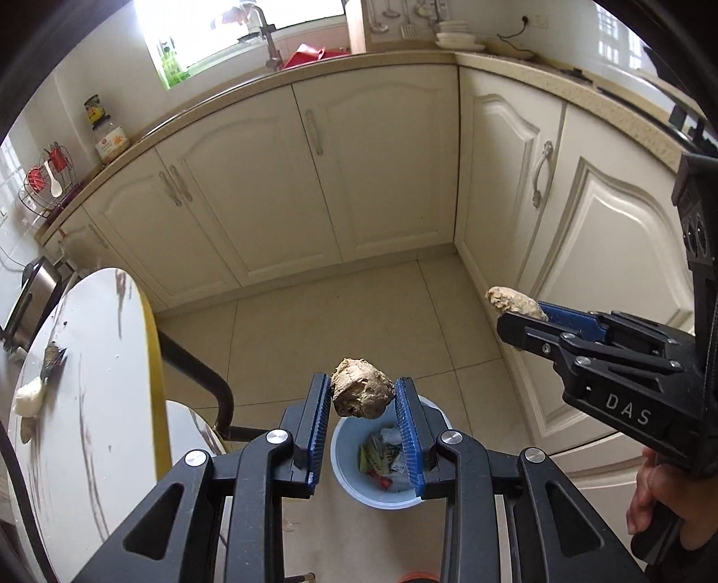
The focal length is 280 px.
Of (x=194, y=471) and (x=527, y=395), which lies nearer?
(x=194, y=471)

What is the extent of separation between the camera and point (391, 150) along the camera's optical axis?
2.296 ft

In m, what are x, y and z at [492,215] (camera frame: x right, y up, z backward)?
(0.343, 0.255, -0.643)

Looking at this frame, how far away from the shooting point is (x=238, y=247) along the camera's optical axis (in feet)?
2.980

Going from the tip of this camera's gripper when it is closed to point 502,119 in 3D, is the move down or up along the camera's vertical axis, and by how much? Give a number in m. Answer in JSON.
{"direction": "up", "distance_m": 0.439}

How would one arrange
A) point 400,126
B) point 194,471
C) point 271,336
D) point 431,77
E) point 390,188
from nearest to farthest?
point 194,471
point 431,77
point 400,126
point 390,188
point 271,336

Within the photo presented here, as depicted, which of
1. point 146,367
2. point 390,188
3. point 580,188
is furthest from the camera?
point 390,188

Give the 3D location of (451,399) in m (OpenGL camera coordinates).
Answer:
(0.271, -0.251, -0.787)

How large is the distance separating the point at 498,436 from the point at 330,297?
766 mm

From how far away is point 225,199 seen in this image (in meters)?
0.748

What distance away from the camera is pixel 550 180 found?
0.365 meters

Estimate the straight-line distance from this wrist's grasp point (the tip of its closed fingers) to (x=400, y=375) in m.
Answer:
0.756

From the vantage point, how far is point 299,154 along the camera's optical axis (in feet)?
2.227

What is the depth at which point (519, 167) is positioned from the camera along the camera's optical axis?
0.447 meters

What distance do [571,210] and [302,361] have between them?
871mm

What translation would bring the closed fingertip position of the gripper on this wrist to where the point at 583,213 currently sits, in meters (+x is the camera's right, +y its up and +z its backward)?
(0.339, 0.189, -0.181)

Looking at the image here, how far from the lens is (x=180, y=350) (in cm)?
30.2

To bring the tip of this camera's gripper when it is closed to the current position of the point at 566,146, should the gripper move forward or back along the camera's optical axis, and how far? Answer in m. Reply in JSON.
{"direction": "forward", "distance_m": 0.158}

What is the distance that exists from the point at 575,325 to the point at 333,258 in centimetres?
93.0

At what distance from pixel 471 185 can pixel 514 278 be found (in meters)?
0.307

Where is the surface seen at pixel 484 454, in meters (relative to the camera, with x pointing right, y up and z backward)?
(0.034, -0.038, -0.066)

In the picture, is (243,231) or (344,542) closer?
(344,542)

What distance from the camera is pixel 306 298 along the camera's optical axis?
3.619 feet

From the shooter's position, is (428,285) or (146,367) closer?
(146,367)

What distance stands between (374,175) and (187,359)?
2.291 ft

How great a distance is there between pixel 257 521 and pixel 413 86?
0.810 m

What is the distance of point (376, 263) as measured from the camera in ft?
3.550
